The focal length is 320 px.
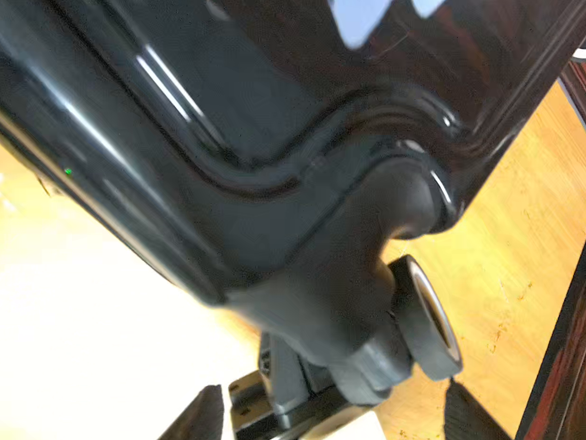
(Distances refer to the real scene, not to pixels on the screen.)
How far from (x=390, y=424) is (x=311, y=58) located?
17.93 inches

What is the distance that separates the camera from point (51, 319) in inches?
10.43

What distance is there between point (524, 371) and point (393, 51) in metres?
0.659

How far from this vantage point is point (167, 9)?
0.213 ft

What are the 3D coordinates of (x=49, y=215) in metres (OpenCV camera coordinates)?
(-0.184, -0.004, 0.258)

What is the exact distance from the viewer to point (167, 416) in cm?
30.4

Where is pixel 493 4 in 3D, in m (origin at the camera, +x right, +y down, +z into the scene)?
(0.073, -0.073, 0.108)

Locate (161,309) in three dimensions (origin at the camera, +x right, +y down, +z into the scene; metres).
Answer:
(-0.115, 0.074, 0.294)

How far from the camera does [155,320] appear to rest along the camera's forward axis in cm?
29.3

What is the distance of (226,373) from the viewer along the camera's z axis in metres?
0.320

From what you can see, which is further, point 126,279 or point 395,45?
point 126,279

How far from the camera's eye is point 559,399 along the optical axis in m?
0.512

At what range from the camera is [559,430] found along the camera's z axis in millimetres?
495

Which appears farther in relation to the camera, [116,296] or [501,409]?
[501,409]

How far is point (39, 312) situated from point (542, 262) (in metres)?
0.691

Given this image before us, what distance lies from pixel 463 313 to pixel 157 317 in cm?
40.8

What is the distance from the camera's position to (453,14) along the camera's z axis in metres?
0.101

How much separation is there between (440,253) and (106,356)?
39.0 centimetres

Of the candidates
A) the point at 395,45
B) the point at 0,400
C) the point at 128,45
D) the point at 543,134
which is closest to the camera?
the point at 128,45

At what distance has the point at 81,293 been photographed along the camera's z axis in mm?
271

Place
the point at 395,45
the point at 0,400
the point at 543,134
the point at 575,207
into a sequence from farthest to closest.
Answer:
the point at 575,207
the point at 543,134
the point at 0,400
the point at 395,45

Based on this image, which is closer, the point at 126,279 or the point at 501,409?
the point at 126,279
